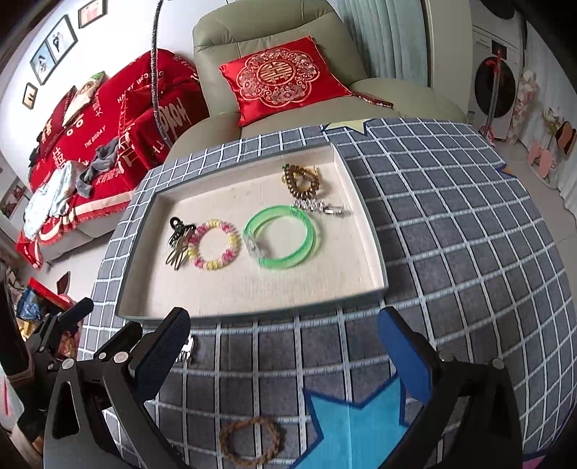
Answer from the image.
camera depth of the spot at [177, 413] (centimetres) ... 16
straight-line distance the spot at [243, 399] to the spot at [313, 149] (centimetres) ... 30
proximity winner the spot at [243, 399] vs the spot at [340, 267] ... spot at [243, 399]
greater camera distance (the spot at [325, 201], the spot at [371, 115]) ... spot at [371, 115]
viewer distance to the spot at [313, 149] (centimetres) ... 28
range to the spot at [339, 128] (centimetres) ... 35
